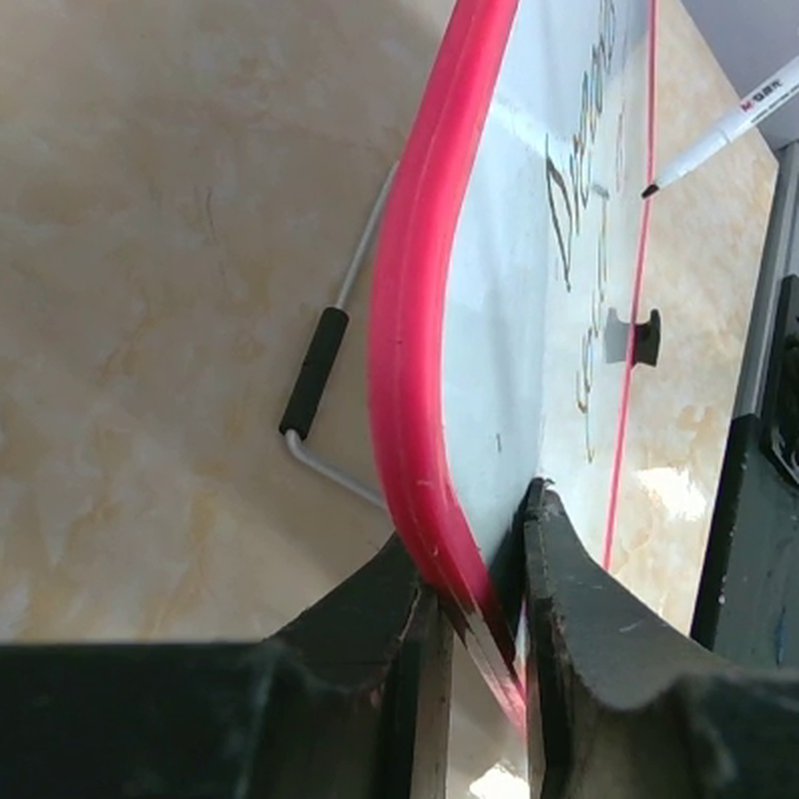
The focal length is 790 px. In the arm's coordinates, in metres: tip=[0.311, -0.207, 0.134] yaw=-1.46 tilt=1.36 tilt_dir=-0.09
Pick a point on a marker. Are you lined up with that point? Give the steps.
Marker: pixel (769, 93)
Going straight down, the gripper lands at: (210, 597)
Gap right in the image: about 0.117 m
Gap up in the image: about 0.171 m
Image right, in the arm's axes = (cos(yaw), sin(yaw)) = (cos(-1.46), sin(-1.46)) = (0.111, -0.994)
Image up, in the arm's axes = (-sin(yaw), cos(yaw)) = (0.994, 0.111)
Move = gap right * image right + gap up * image up = 0.117 * (0.111, -0.994) + 0.171 * (0.994, 0.111) = (0.183, -0.097) m
New position = tip + move = (0.311, -0.207) + (0.183, -0.097) = (0.494, -0.304) m
Distance to move = sqrt(0.183^2 + (-0.097)^2) = 0.207 m
Lined up (within 0.02 m)? 0.207 >= 0.02, so no
